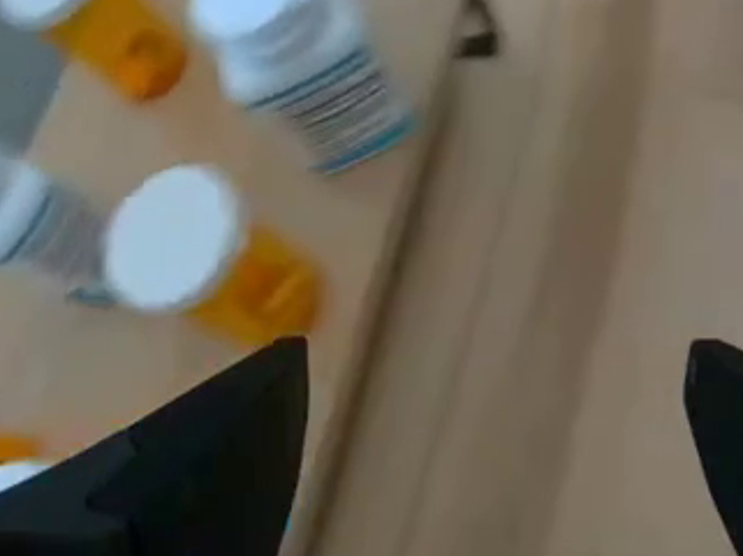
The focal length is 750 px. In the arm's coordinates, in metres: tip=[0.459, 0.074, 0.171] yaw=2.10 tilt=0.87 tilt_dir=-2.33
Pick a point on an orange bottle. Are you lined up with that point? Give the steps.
Orange bottle: at (77, 1)
Spot straight below the gripper: (633, 525)
Error right in the image ≈ -0.171 m
Error up in the image ≈ 0.177 m
Image right, in the arm's axes = (cos(yaw), sin(yaw)) = (cos(2.10), sin(2.10)) = (-0.505, 0.863)
Image up, in the arm's axes = (-sin(yaw), cos(yaw)) = (-0.863, -0.505)
Move = error right * image right + error up * image up = -0.171 * (-0.505, 0.863) + 0.177 * (-0.863, -0.505) = (-0.066, -0.237) m
Goal = tip + move = (0.459, 0.074) + (-0.066, -0.237) = (0.393, -0.163) m
Length of the move = sqrt((-0.066)^2 + (-0.237)^2) = 0.246 m
Lined up (within 0.02 m)? 0.246 >= 0.02, so no
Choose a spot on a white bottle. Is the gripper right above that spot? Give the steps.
White bottle: at (271, 3)
Spot straight below the gripper: (633, 525)
Error right in the image ≈ -0.074 m
Error up in the image ≈ 0.129 m
Image right, in the arm's axes = (cos(yaw), sin(yaw)) = (cos(2.10), sin(2.10)) = (-0.505, 0.863)
Image up, in the arm's axes = (-sin(yaw), cos(yaw)) = (-0.863, -0.505)
Move = error right * image right + error up * image up = -0.074 * (-0.505, 0.863) + 0.129 * (-0.863, -0.505) = (-0.074, -0.129) m
Goal = tip + move = (0.459, 0.074) + (-0.074, -0.129) = (0.385, -0.055) m
Length of the move = sqrt((-0.074)^2 + (-0.129)^2) = 0.149 m
Lined up (within 0.02 m)? 0.149 >= 0.02, so no
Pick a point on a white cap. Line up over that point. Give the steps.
White cap: at (174, 232)
Spot straight below the gripper: (633, 525)
Error right in the image ≈ -0.109 m
Error up in the image ≈ 0.069 m
Image right, in the arm's axes = (cos(yaw), sin(yaw)) = (cos(2.10), sin(2.10)) = (-0.505, 0.863)
Image up, in the arm's axes = (-sin(yaw), cos(yaw)) = (-0.863, -0.505)
Move = error right * image right + error up * image up = -0.109 * (-0.505, 0.863) + 0.069 * (-0.863, -0.505) = (-0.005, -0.129) m
Goal = tip + move = (0.459, 0.074) + (-0.005, -0.129) = (0.454, -0.055) m
Length of the move = sqrt((-0.005)^2 + (-0.129)^2) = 0.129 m
Lined up before moving (within 0.02 m)? 0.129 >= 0.02, so no
